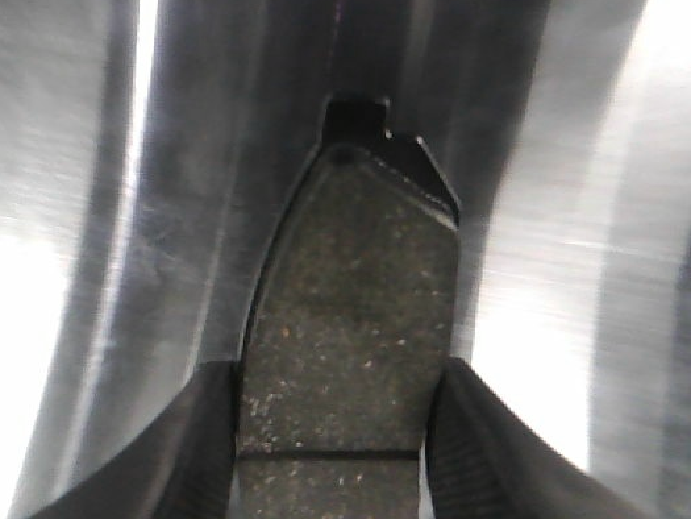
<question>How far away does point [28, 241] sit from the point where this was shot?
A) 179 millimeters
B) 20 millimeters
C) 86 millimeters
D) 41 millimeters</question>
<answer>A)</answer>
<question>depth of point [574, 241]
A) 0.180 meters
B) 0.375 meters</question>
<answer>A)</answer>
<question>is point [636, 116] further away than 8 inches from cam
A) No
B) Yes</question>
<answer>A)</answer>
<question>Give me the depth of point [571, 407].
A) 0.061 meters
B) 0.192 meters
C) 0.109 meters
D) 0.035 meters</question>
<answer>B)</answer>
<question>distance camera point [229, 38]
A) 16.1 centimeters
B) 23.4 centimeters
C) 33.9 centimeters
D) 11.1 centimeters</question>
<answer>A)</answer>
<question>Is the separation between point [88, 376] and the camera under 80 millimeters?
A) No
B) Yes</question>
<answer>A)</answer>
